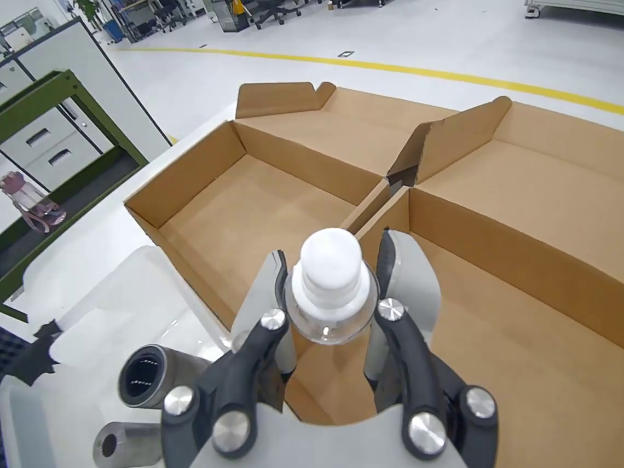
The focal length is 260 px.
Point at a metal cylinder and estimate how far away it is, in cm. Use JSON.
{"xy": [144, 371], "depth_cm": 23.4}
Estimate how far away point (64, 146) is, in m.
1.340
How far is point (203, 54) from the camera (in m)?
3.116
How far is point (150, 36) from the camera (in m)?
4.516
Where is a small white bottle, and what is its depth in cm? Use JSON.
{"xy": [331, 289], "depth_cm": 8.3}
